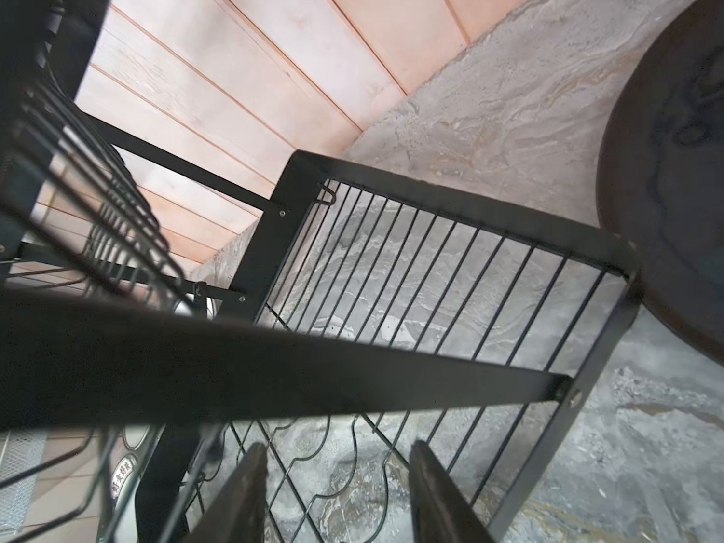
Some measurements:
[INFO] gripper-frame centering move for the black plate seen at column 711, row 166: 7.2 in to the right and 2.4 in up
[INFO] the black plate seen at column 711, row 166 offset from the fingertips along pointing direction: 3.8 in
